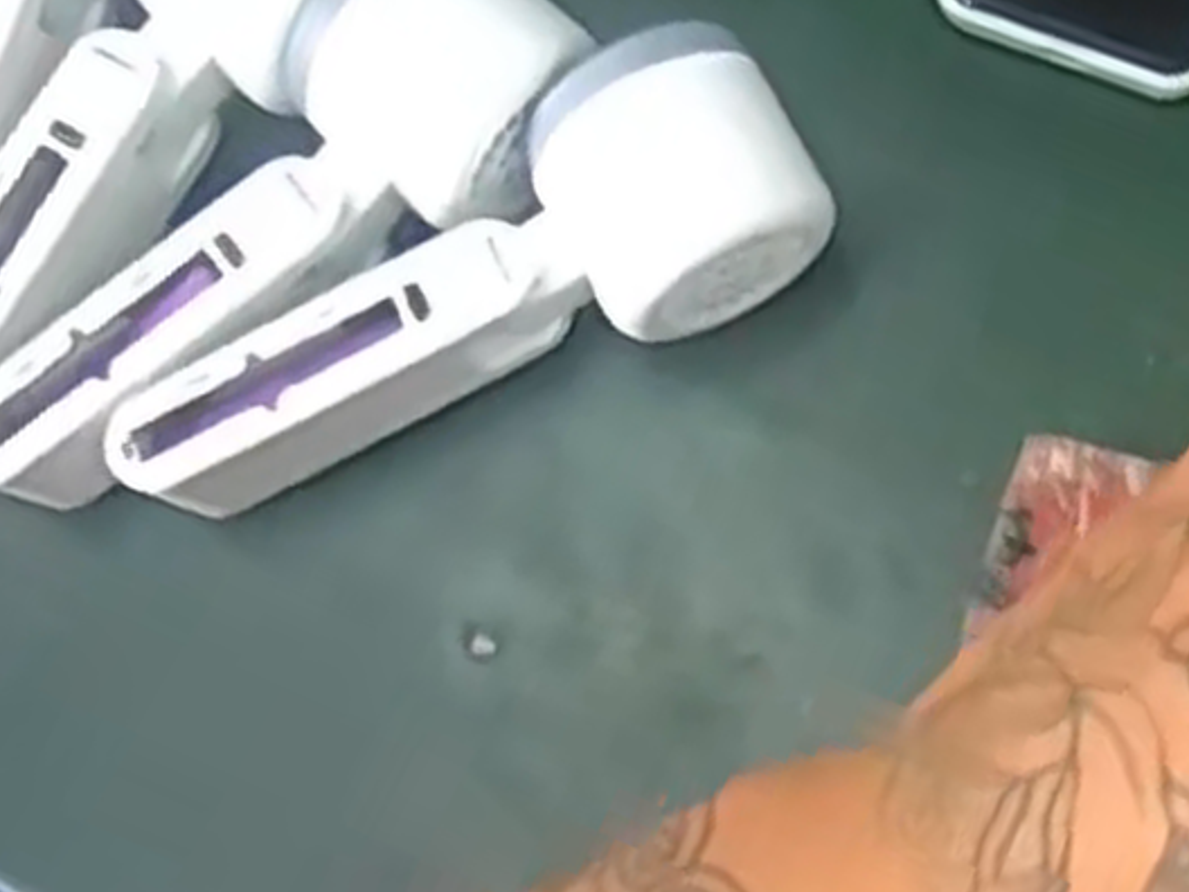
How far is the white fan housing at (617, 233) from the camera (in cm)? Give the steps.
Opposite edges: (128, 491), (763, 70)
Actual size ≈ 17.2 cm
Apparent size = √((763 - 128)² + (491 - 70)²) = 762 px
Focal length ≈ 1790 px
Distance from the camera = focal length · actual size / apparent size = 1790 · 17.2 / 762 = 40.4 cm
